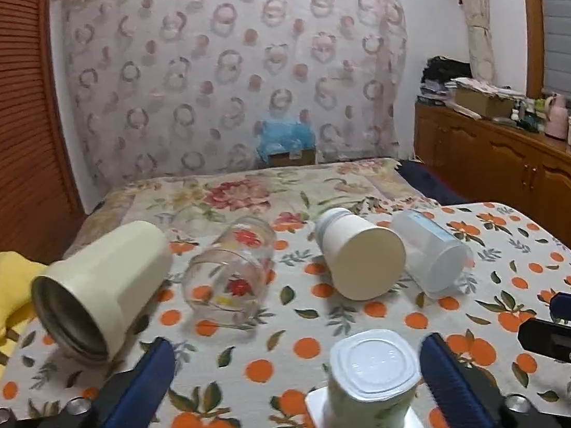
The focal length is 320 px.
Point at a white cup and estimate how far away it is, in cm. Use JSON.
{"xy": [361, 256], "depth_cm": 26.4}
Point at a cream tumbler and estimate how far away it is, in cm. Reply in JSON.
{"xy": [102, 287], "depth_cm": 20.5}
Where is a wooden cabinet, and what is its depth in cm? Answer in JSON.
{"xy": [533, 168], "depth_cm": 117.9}
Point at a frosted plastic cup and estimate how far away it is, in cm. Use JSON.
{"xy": [434, 256], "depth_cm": 25.7}
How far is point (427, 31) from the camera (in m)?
1.807
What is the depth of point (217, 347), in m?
0.246
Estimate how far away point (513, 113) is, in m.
1.422
